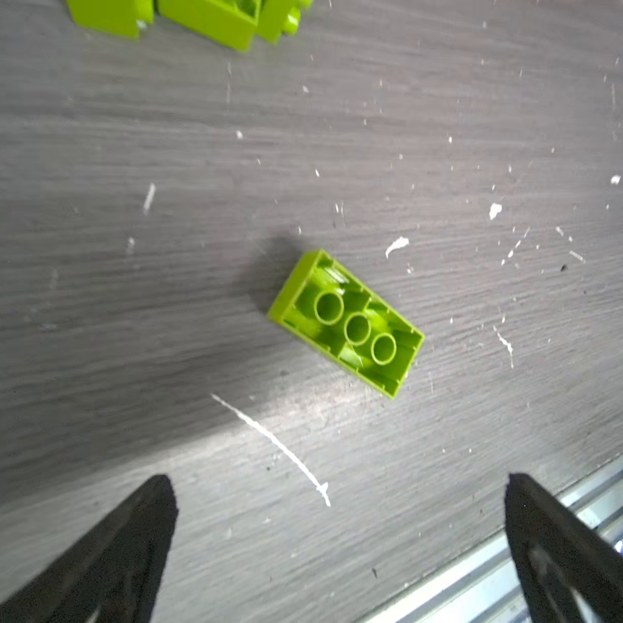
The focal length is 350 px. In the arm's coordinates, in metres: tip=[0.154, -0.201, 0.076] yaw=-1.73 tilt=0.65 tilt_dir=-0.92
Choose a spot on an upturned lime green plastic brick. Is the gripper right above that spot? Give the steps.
Upturned lime green plastic brick: pixel (345, 323)
Where the gripper would land: (266, 422)
Gap right in the image ≈ 0.027 m
Gap up in the image ≈ 0.041 m
Image right, in the arm's axes = (cos(yaw), sin(yaw)) = (cos(-1.73), sin(-1.73)) = (-0.159, -0.987)
Image up, in the arm's axes = (-sin(yaw), cos(yaw)) = (0.987, -0.159)
Move = gap right × image right + gap up × image up = 0.027 × (-0.159, -0.987) + 0.041 × (0.987, -0.159) = (0.036, -0.033) m
Target = tip + move = (0.154, -0.201) + (0.036, -0.033) = (0.190, -0.234) m
Distance to move = √(0.036² + (-0.033)²) = 0.049 m
Lined up (within 0.02 m)? 0.049 ≥ 0.02, so no
